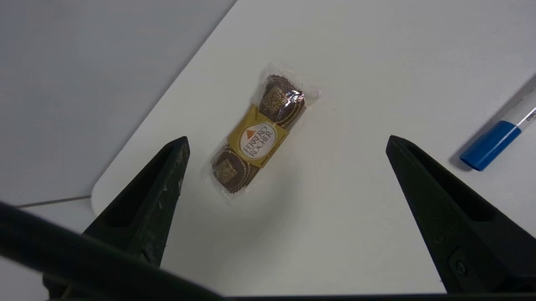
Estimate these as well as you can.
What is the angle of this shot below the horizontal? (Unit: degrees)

72

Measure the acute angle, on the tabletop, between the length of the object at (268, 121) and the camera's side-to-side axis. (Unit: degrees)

52

